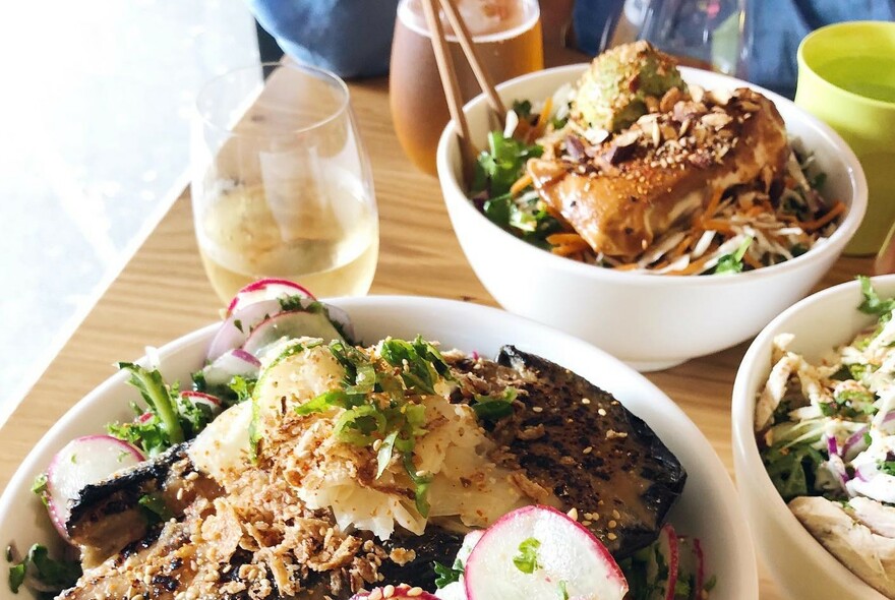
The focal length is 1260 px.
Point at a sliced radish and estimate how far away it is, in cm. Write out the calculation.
Location: (83, 471)
Edge pixels: (48, 503), (119, 439)
Span in the image = sqrt((119 - 48)^2 + (503 - 439)^2) = 96 px
Physical span ≈ 3.2 cm
Depth = focal length * physical span / span in the image = 1260 * 3.2 / 96 = 42.0 cm
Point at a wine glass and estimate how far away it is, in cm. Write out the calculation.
Location: (283, 183)
Edge pixels: (252, 67), (315, 293)
Span in the image = sqrt((315 - 252)^2 + (293 - 67)^2) = 235 px
Physical span ≈ 9.9 cm
Depth = focal length * physical span / span in the image = 1260 * 9.9 / 235 = 53.1 cm
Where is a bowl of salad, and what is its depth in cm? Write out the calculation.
Location: (651, 202)
Edge pixels: (443, 187), (858, 218)
Span in the image = sqrt((858 - 443)^2 + (218 - 187)^2) = 416 px
Physical span ≈ 17.8 cm
Depth = focal length * physical span / span in the image = 1260 * 17.8 / 416 = 53.9 cm
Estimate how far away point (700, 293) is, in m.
0.490
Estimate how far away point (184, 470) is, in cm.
41.4
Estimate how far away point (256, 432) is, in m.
0.403
